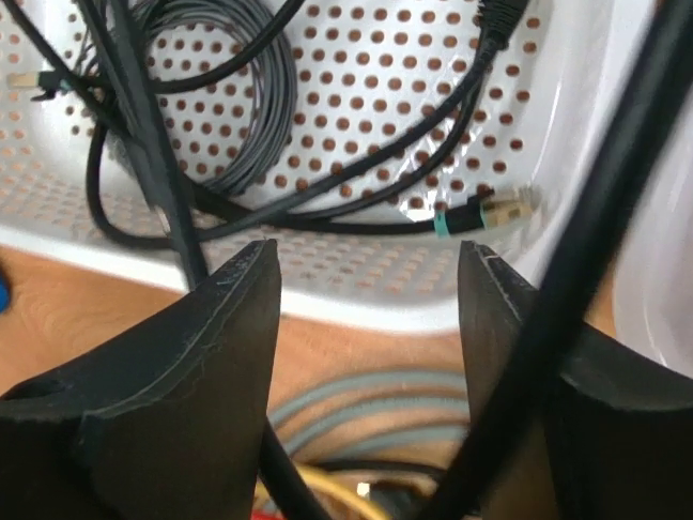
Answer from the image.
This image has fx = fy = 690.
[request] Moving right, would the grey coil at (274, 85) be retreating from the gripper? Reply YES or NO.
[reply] NO
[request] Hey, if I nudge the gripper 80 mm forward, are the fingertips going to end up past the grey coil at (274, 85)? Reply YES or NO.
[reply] NO
